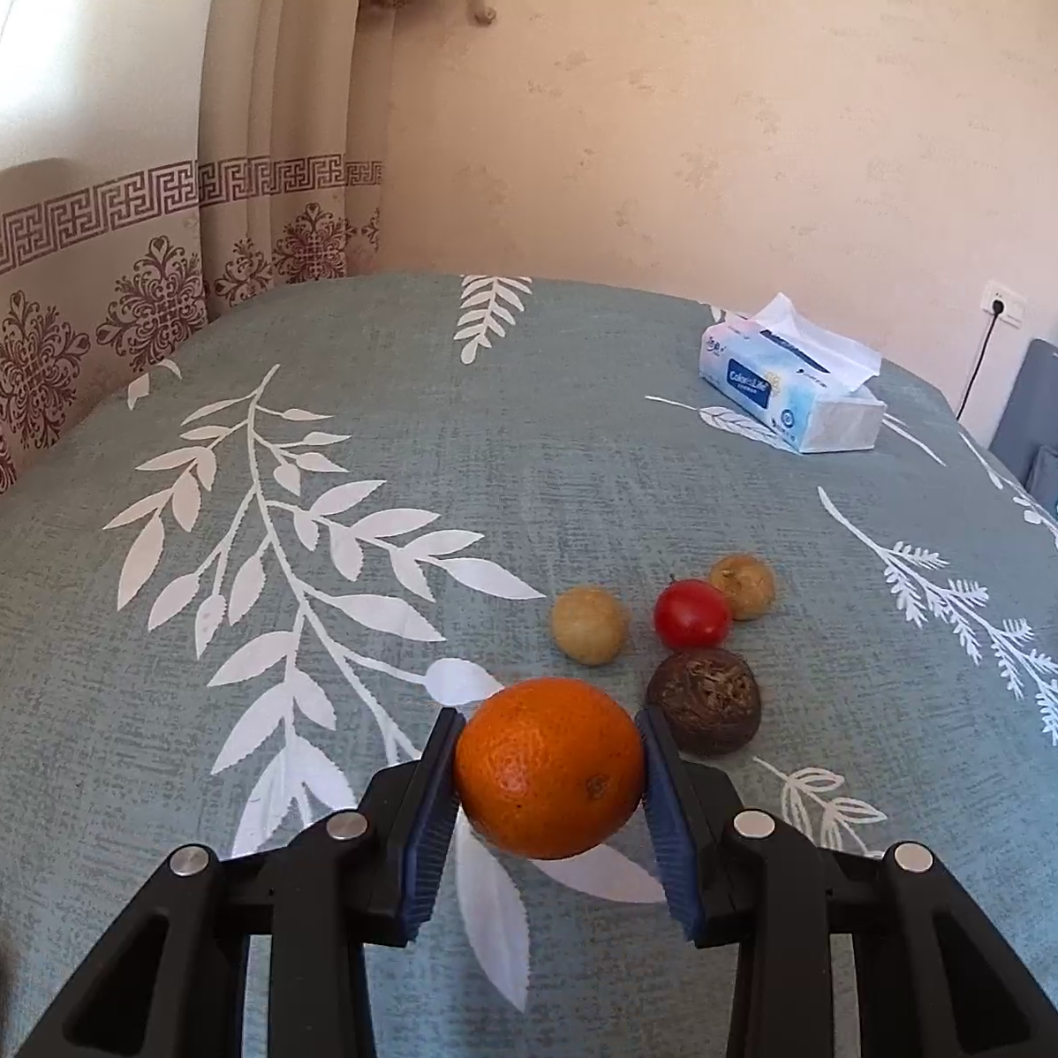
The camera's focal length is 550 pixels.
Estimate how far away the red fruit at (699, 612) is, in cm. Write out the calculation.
True size ≈ 2.8 cm
Opposite edges: (653, 617), (729, 610)
Size in pixels = √((729 − 653)² + (617 − 610)²) = 76 px
Distance = focal length × true size / size in pixels = 550 × 2.8 / 76 = 20.3 cm
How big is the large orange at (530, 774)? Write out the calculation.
True size ≈ 3.7 cm
Opposite edges: (461, 799), (638, 736)
Size in pixels = √((638 − 461)² + (799 − 736)²) = 188 px
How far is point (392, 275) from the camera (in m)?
0.448
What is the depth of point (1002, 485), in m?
0.369
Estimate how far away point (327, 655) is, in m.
0.178
